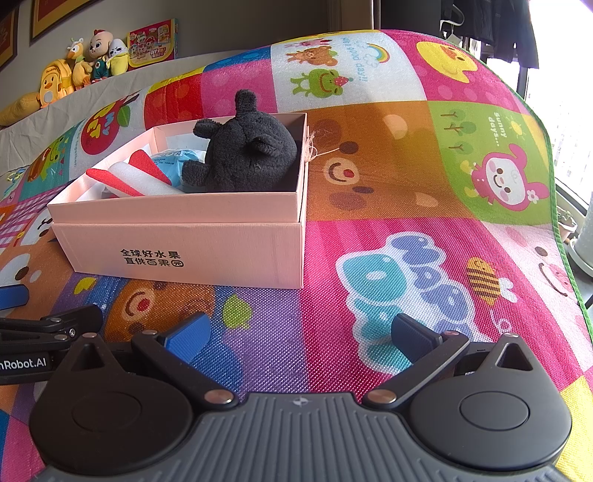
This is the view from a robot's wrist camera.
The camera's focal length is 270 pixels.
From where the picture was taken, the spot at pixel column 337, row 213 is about 24.9 centimeters away.
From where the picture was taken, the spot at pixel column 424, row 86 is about 30.2 centimeters away.
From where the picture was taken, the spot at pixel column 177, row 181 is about 21.9 centimeters away.
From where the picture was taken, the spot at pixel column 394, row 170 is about 31.0 centimeters away.
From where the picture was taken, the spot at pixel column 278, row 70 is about 30.8 centimeters away.
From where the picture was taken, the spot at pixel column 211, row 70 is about 31.7 centimeters away.
